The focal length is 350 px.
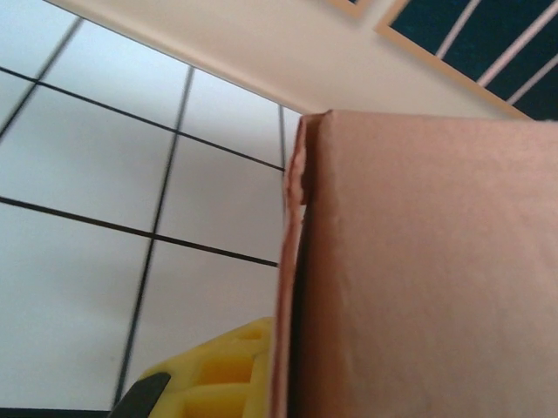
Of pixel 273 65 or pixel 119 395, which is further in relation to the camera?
pixel 273 65

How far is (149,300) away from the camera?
0.197 meters

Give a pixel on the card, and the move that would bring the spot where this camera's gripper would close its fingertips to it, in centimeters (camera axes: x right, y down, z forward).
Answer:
[418, 261], offset (2.3, -2.5, -3.5)

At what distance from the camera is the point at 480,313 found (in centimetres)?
5.4

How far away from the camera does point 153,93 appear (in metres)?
0.292

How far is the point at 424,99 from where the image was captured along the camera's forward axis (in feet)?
1.369

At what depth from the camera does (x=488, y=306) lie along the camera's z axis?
0.179ft

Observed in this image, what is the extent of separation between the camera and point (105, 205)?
216 millimetres

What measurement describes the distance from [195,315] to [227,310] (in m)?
0.021

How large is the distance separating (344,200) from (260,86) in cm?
34.5

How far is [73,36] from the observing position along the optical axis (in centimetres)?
28.3

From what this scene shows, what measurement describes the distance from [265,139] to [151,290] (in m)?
0.185

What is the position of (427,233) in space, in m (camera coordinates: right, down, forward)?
(0.027, 0.004, 0.062)

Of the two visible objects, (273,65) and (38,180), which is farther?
(273,65)

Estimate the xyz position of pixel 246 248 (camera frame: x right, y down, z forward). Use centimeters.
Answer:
(-2.2, 2.7, 25.0)

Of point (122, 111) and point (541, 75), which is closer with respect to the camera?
point (122, 111)

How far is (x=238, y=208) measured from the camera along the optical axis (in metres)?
0.267

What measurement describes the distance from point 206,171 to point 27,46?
160 mm
